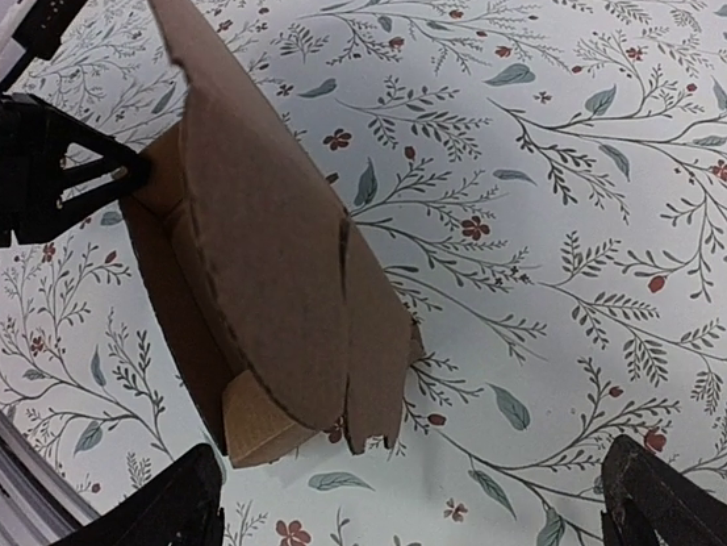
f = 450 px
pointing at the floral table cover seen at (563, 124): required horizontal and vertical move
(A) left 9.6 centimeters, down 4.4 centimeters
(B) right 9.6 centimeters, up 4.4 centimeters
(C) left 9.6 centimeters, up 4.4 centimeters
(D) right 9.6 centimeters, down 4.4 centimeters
B
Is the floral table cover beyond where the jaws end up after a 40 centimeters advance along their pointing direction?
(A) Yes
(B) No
B
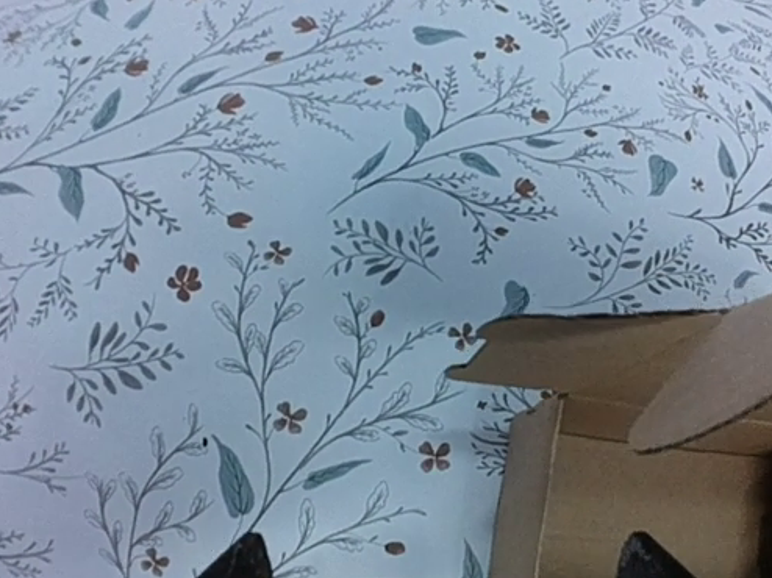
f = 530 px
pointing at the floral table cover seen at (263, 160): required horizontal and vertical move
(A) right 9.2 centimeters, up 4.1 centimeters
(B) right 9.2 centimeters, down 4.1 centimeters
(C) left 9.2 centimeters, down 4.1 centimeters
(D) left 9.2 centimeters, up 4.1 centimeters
D
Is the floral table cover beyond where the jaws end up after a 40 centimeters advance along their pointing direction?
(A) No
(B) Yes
A
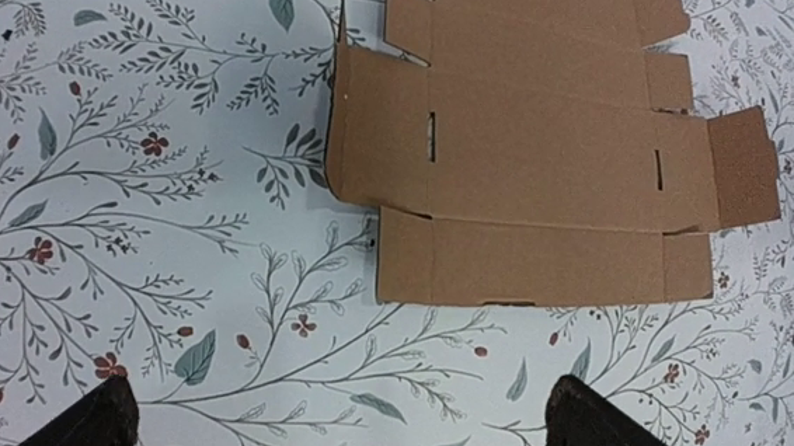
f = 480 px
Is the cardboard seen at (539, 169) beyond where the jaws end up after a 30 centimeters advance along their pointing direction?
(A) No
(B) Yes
A
